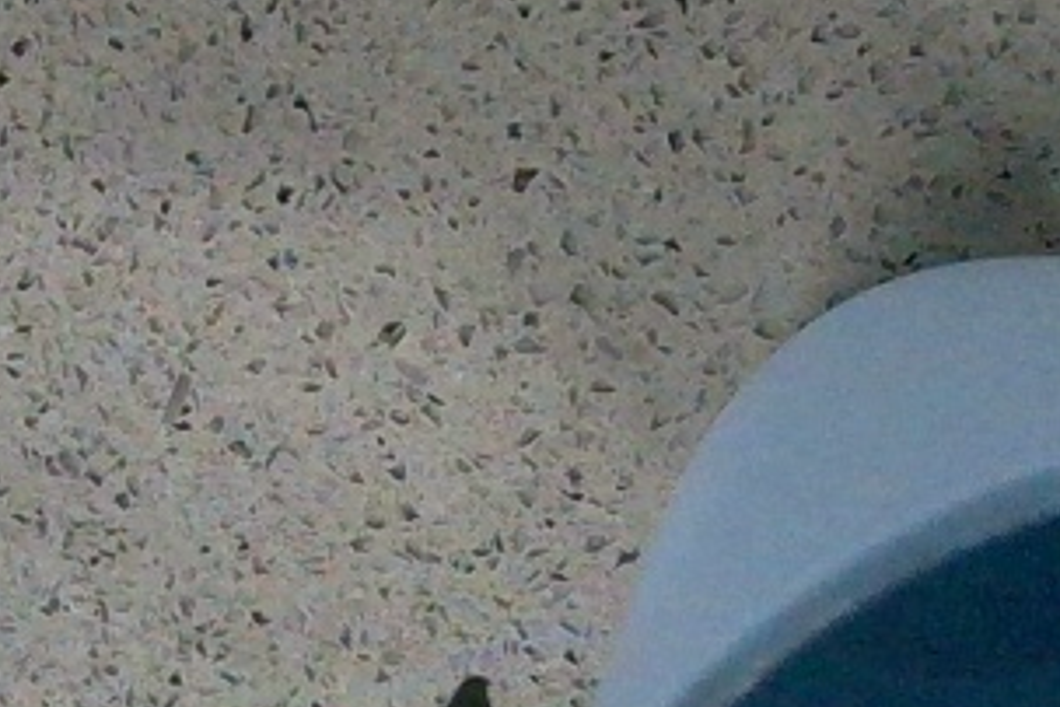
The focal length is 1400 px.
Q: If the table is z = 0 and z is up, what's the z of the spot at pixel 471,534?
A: 0.0 centimeters
